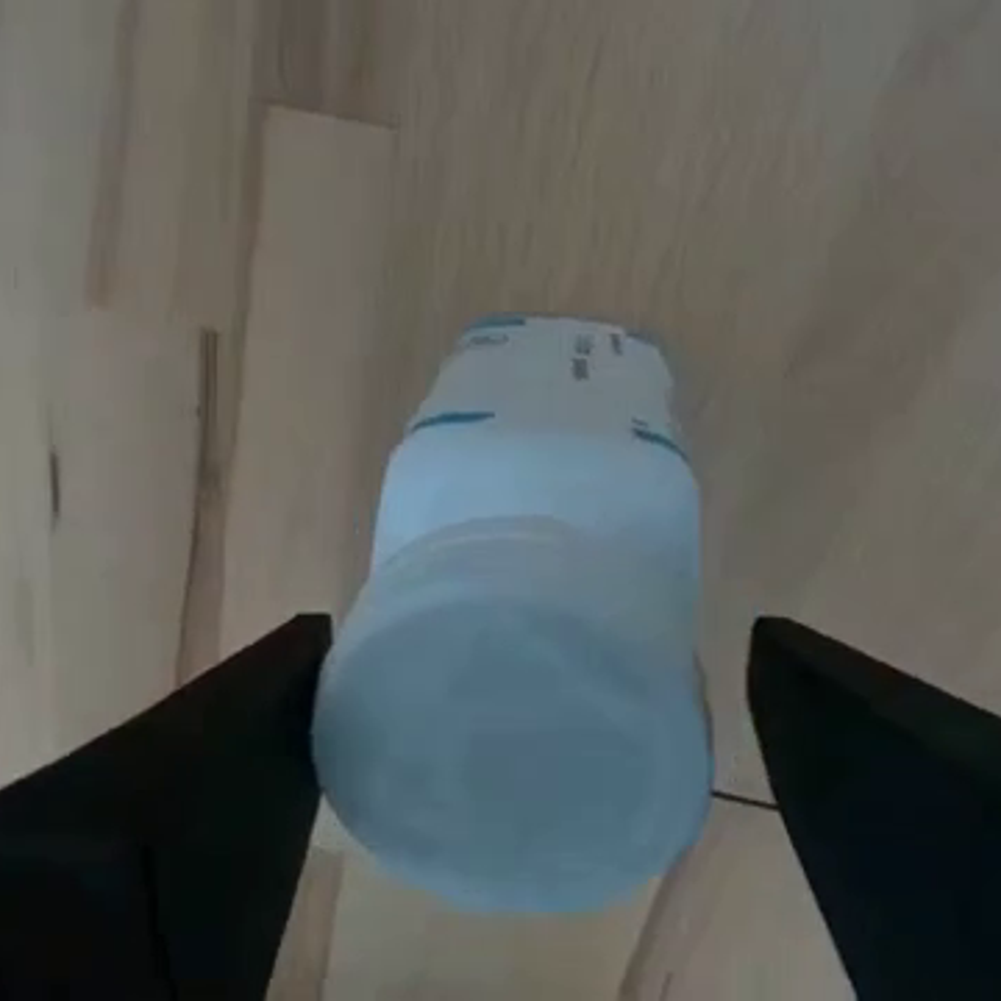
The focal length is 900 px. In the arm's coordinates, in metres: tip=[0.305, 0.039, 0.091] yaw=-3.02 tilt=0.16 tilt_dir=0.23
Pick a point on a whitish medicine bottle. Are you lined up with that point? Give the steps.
Whitish medicine bottle: pixel (526, 668)
Going straight down, the gripper lands at: (559, 665)
Offset right in the picture ≈ -0.002 m
Offset up in the picture ≈ 0.010 m
Picture right, in the arm's axes = (cos(yaw), sin(yaw)) = (cos(-3.02), sin(-3.02)) = (-0.993, -0.121)
Picture up, in the arm's axes = (-sin(yaw), cos(yaw)) = (0.121, -0.993)
Move = offset right * picture right + offset up * picture up = -0.002 * (-0.993, -0.121) + 0.010 * (0.121, -0.993) = (0.003, -0.010) m
Target = tip + move = (0.305, 0.039) + (0.003, -0.010) = (0.308, 0.029) m
Length of the move = sqrt(0.003^2 + (-0.010)^2) = 0.010 m
Lined up (within 0.02 m)? 0.010 < 0.02, so yes
